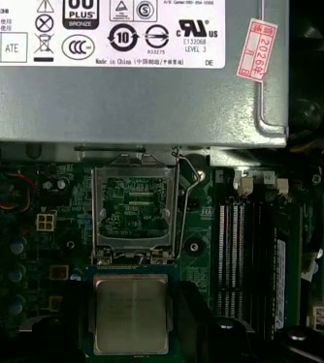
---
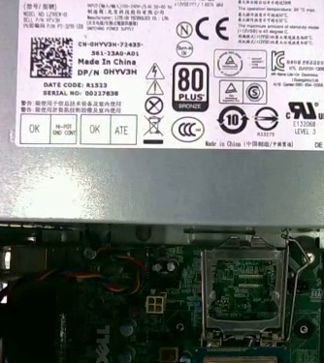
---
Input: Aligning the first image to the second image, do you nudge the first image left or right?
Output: Right
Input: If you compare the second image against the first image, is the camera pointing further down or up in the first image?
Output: Down
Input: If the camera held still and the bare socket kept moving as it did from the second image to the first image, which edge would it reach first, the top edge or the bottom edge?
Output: The top edge
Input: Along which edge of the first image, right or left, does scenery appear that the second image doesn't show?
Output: Right
